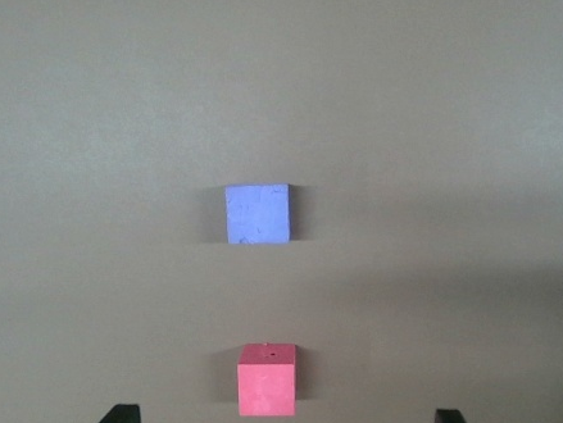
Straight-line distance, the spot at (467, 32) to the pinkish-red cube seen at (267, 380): 42.9 centimetres.
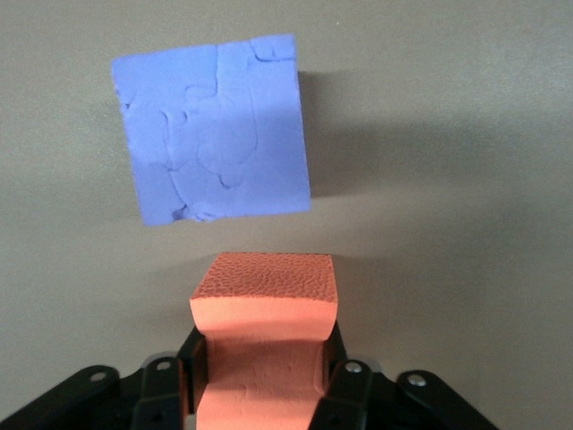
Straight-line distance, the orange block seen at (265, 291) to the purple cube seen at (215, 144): 6.4 centimetres.
